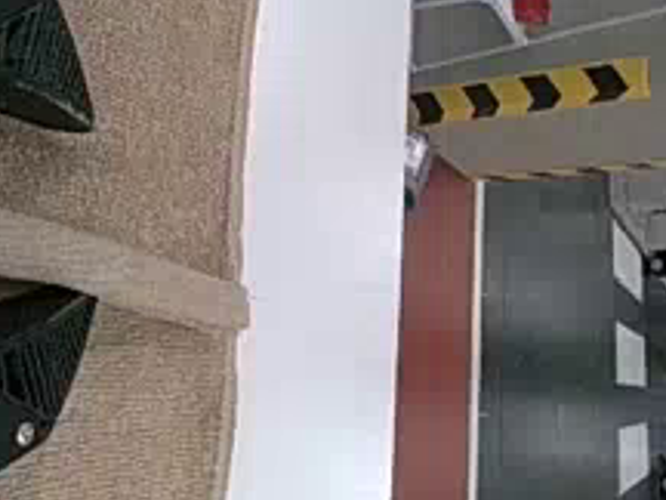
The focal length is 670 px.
### The spot at (161,276) — depth?
0.21 metres.

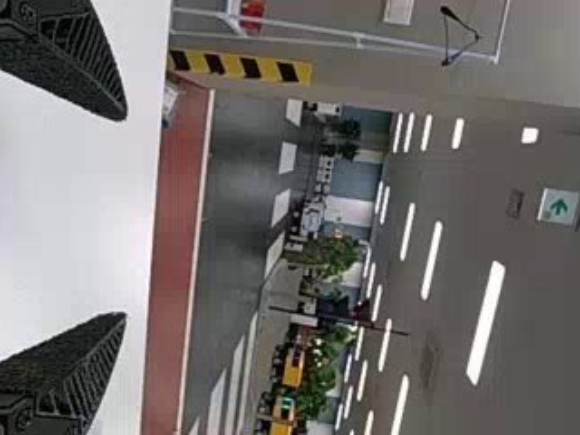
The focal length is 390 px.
### The spot at (363,189) — depth?
13.76 metres.

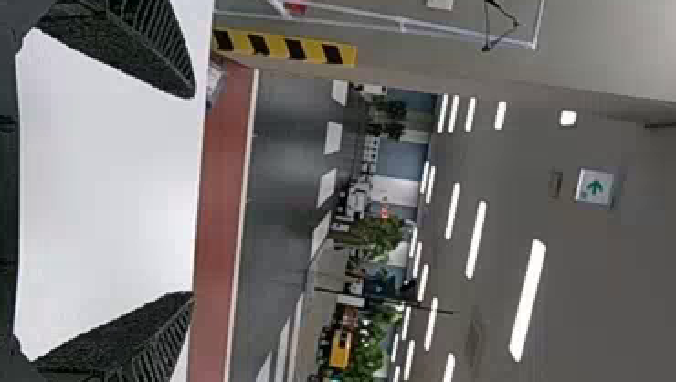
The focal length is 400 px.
### The spot at (307,170) — depth?
5.50 metres.

